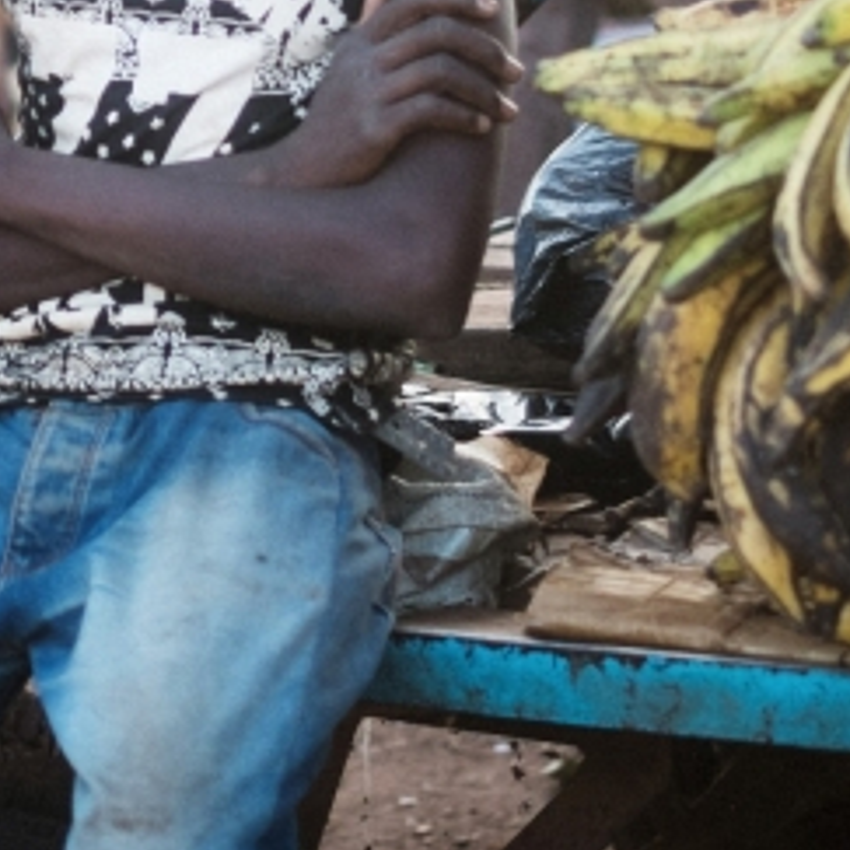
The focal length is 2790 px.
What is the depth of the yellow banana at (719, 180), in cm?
235.2
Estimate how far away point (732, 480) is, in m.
2.281
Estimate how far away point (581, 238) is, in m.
3.037
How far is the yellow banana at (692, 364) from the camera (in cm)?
236.7
